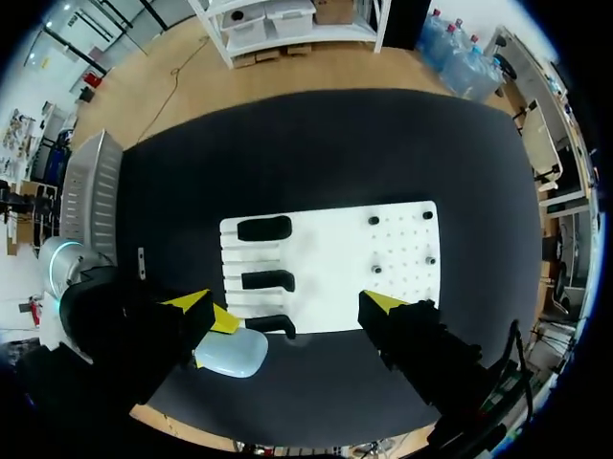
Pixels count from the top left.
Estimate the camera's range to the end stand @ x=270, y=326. 223 mm
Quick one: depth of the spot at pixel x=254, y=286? 229 mm
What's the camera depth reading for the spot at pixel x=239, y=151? 275 mm
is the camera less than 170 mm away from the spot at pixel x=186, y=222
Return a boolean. false
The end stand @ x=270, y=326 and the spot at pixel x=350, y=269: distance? 120 mm
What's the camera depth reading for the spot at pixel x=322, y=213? 247 mm
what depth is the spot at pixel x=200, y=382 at 252 mm
